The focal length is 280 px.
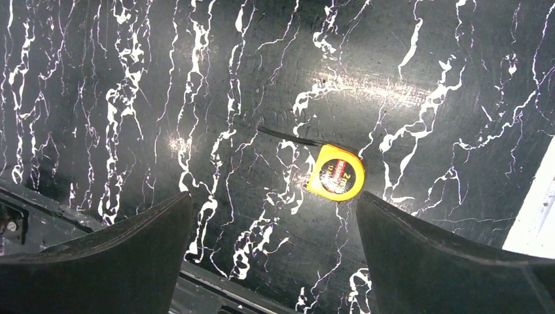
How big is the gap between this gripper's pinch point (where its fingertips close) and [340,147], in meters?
0.20

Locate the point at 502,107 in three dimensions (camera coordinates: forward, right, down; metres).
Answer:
(0.274, 0.220, -0.051)

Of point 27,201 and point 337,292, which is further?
point 27,201

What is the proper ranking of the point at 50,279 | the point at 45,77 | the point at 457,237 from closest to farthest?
the point at 50,279
the point at 457,237
the point at 45,77

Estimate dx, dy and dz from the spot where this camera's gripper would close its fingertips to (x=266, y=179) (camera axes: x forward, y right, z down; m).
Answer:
(0.211, -0.013, 0.006)

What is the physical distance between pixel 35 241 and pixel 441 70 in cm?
70.1

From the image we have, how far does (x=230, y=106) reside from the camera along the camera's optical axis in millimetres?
362

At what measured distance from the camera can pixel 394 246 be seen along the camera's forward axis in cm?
10.0

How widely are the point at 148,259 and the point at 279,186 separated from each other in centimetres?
26.4

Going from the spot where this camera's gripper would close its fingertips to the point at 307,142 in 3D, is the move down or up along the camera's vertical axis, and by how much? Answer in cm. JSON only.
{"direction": "up", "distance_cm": 3.9}

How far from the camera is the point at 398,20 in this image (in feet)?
0.95

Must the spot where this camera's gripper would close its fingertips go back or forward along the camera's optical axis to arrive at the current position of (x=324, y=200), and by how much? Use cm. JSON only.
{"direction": "forward", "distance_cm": 19.2}

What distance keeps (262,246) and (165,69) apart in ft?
0.89

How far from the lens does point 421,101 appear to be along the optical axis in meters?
0.29

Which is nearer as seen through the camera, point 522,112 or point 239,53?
point 522,112

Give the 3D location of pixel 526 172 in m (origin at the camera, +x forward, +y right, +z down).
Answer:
(0.276, 0.244, 0.012)

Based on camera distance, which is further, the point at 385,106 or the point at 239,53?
the point at 239,53

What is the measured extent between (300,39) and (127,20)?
25.0 cm

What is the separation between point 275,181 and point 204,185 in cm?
10.3

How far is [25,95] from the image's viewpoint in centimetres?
47.2

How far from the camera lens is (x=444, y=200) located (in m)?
0.30

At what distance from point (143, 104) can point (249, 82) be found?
166 millimetres

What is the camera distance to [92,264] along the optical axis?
0.221 ft

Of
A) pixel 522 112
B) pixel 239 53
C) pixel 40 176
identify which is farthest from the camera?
pixel 40 176

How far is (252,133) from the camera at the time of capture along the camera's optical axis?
1.172ft

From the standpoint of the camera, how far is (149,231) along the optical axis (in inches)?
3.83

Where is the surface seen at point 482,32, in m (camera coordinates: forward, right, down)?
(0.270, 0.197, -0.123)
